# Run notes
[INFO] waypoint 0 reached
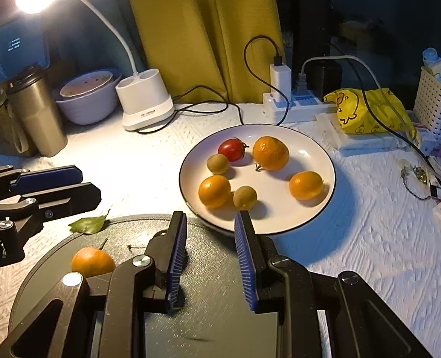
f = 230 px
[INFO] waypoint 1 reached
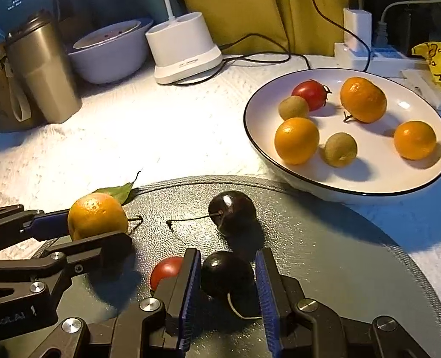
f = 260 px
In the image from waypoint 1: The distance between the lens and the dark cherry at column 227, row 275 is one hundred twenty-five millimetres.
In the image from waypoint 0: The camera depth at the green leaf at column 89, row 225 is two hundred forty-four millimetres.
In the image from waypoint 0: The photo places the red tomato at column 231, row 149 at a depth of two hundred eighty-eight millimetres.
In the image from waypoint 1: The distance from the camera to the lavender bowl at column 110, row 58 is three hundred thirty-seven millimetres.
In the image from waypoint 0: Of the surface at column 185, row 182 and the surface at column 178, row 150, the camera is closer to the surface at column 185, row 182.
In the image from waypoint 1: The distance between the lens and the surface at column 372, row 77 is two hundred twenty-six millimetres.
